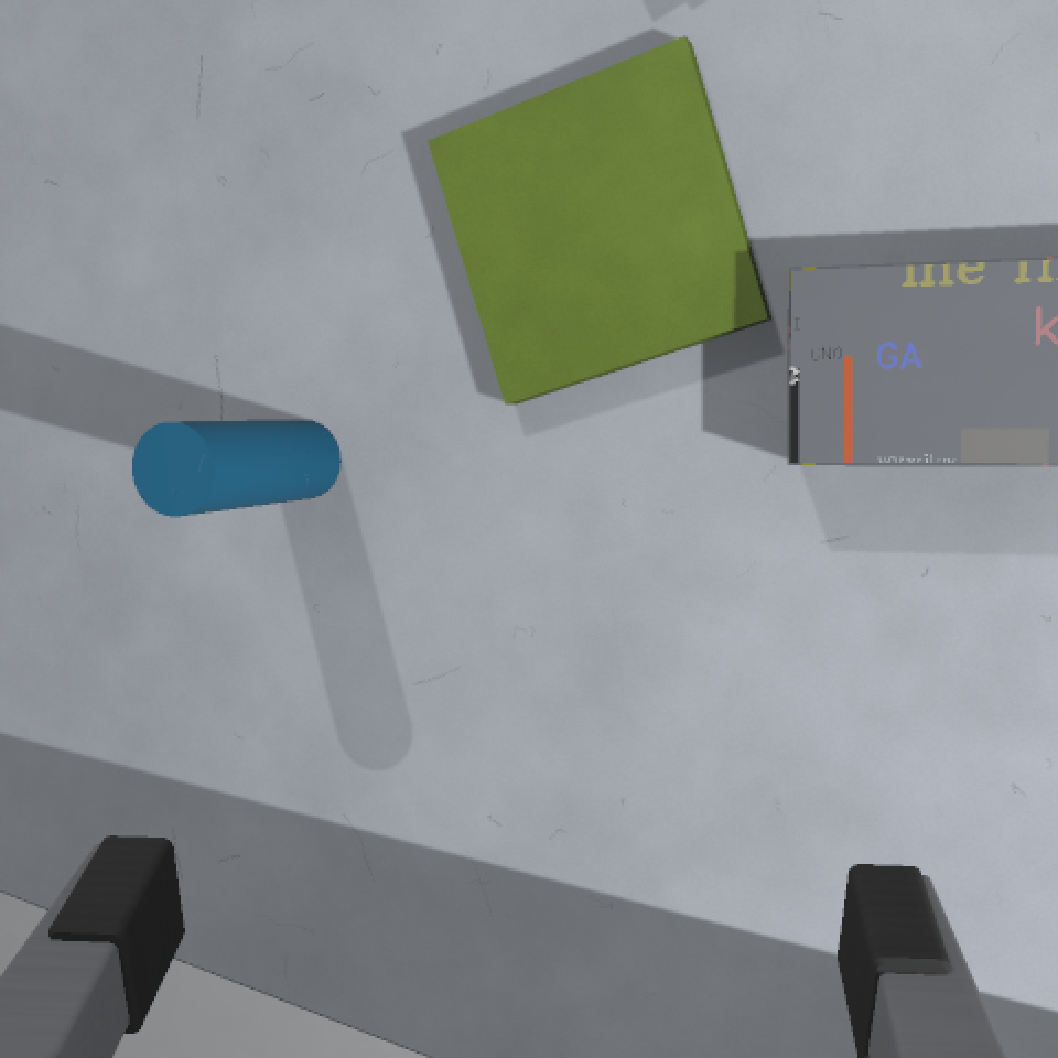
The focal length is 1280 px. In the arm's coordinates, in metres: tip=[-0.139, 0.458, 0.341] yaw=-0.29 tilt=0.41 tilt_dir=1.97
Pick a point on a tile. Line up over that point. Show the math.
Tile: pixel (600, 225)
Going straight down, the gripper lands at: (815, 577)
Error right in the image ≈ -0.071 m
Error up in the image ≈ 0.108 m
Image right, in the arm's axes = (cos(yaw), sin(yaw)) = (cos(-0.29), sin(-0.29)) = (0.958, -0.286)
Image up, in the arm's axes = (-sin(yaw), cos(yaw)) = (0.286, 0.958)
Move = error right * image right + error up * image up = -0.071 * (0.958, -0.286) + 0.108 * (0.286, 0.958) = (-0.037, 0.124) m
Goal = tip + move = (-0.139, 0.458) + (-0.037, 0.124) = (-0.176, 0.582) m
Length of the move = sqrt((-0.037)^2 + 0.124^2) = 0.129 m
Already lined up (within 0.02 m)? 0.129 >= 0.02, so no
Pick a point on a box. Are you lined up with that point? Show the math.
Box: pixel (1043, 362)
Going straight down, the gripper lands at: (815, 577)
Error right in the image ≈ 0.062 m
Error up in the image ≈ 0.068 m
Image right, in the arm's axes = (cos(yaw), sin(yaw)) = (cos(-0.29), sin(-0.29)) = (0.958, -0.286)
Image up, in the arm's axes = (-sin(yaw), cos(yaw)) = (0.286, 0.958)
Move = error right * image right + error up * image up = 0.062 * (0.958, -0.286) + 0.068 * (0.286, 0.958) = (0.079, 0.047) m
Goal = tip + move = (-0.139, 0.458) + (0.079, 0.047) = (-0.060, 0.505) m
Length of the move = sqrt(0.079^2 + 0.047^2) = 0.092 m
Lined up (within 0.02 m)? 0.092 >= 0.02, so no
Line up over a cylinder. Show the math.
Cylinder: pixel (232, 463)
Going straight down, the gripper lands at: (815, 577)
Error right in the image ≈ -0.166 m
Error up in the image ≈ 0.032 m
Image right, in the arm's axes = (cos(yaw), sin(yaw)) = (cos(-0.29), sin(-0.29)) = (0.958, -0.286)
Image up, in the arm's axes = (-sin(yaw), cos(yaw)) = (0.286, 0.958)
Move = error right * image right + error up * image up = -0.166 * (0.958, -0.286) + 0.032 * (0.286, 0.958) = (-0.150, 0.078) m
Goal = tip + move = (-0.139, 0.458) + (-0.150, 0.078) = (-0.289, 0.536) m
Length of the move = sqrt((-0.150)^2 + 0.078^2) = 0.169 m
Already lined up (within 0.02 m)? 0.169 >= 0.02, so no
